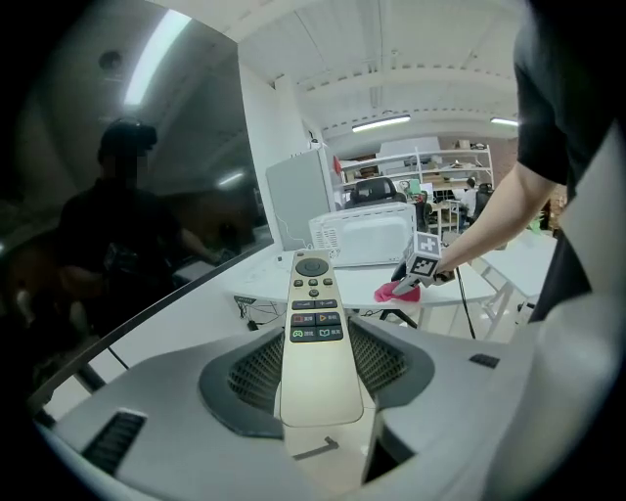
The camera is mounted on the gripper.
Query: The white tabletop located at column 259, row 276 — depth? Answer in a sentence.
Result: The camera is 83.2 cm from the white tabletop located at column 259, row 276.
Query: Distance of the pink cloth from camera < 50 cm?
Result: Yes
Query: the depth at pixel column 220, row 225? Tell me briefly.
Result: Roughly 25.7 cm from the viewpoint.
